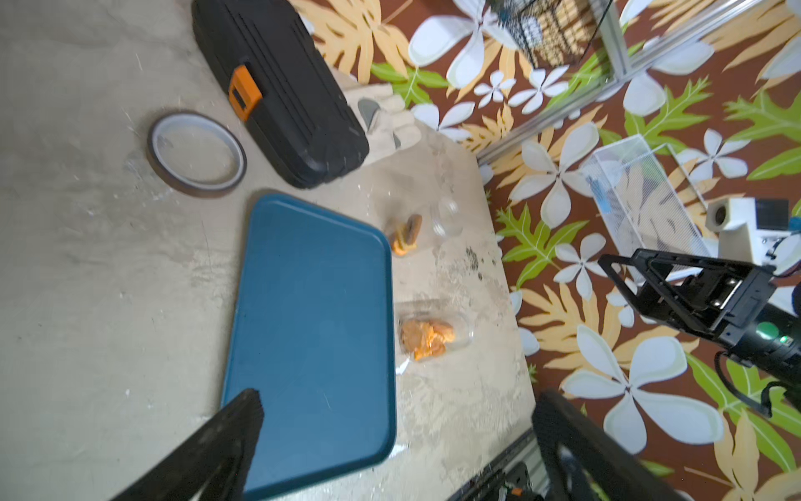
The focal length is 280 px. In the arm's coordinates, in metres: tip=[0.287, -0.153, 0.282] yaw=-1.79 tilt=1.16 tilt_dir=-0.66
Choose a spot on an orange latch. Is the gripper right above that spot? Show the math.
Orange latch: pixel (243, 91)
Spot straight below the gripper: (206, 412)
Gap right in the picture ≈ -0.064 m, after correcting for the viewing angle (in raw pixels, the point is right of the landing spot)
Gap up in the picture ≈ 0.312 m
Picture right, in the arm's axes = (cos(yaw), sin(yaw)) = (cos(-1.79), sin(-1.79)) = (-0.217, -0.976)
Picture up, in the arm's axes = (-sin(yaw), cos(yaw)) = (0.976, -0.217)
Move = gap right × picture right + gap up × picture up = -0.064 × (-0.217, -0.976) + 0.312 × (0.976, -0.217) = (0.318, -0.005) m
Goal = tip + move = (0.287, -0.153) + (0.318, -0.005) = (0.605, -0.158) m
Length of the move = √(0.318² + (-0.005)²) = 0.318 m
Lined up (within 0.02 m)? 0.318 ≥ 0.02, so no
